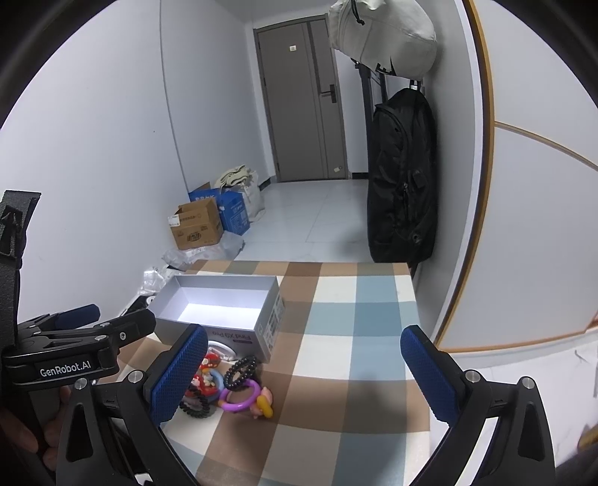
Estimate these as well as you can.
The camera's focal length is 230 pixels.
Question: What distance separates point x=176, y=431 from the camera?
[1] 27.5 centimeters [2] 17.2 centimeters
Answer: [2]

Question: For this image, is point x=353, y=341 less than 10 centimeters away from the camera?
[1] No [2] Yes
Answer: [1]

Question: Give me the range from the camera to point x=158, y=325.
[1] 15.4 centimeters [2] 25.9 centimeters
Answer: [2]

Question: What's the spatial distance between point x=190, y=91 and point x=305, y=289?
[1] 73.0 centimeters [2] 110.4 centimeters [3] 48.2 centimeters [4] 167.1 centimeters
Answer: [4]

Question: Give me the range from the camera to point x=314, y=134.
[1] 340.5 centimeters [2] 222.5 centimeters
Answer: [2]

